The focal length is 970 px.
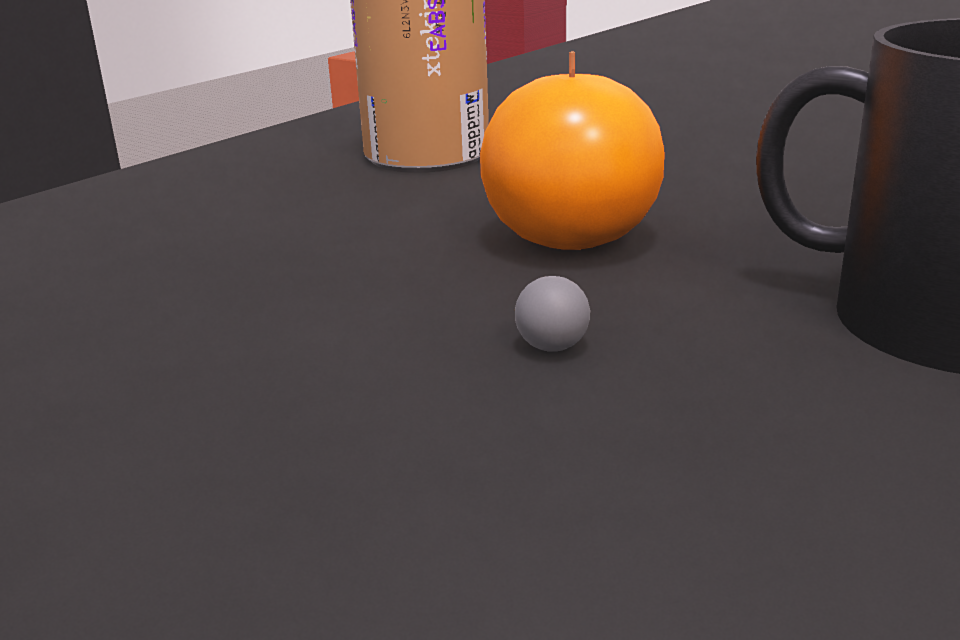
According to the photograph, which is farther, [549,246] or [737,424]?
[549,246]

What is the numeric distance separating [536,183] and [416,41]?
159 millimetres

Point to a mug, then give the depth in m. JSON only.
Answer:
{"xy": [889, 192], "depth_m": 0.316}

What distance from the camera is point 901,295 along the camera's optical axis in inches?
12.65

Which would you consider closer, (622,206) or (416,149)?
(622,206)

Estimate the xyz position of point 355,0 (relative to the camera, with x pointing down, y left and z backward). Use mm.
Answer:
(-171, 67, -516)

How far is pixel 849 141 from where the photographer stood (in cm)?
56.8

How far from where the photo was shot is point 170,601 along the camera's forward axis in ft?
0.765

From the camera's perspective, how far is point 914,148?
11.93 inches

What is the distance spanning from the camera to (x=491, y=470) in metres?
0.278

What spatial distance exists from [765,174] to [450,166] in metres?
0.219

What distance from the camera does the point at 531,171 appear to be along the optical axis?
0.390 metres

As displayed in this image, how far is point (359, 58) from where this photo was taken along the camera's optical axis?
0.531 m

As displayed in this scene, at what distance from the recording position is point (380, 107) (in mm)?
530

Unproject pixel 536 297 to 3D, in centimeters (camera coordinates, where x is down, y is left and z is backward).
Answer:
(-0.8, -1.9, -32.9)

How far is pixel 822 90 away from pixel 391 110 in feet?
0.829

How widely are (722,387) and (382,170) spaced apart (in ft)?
0.951

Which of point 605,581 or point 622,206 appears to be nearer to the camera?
point 605,581
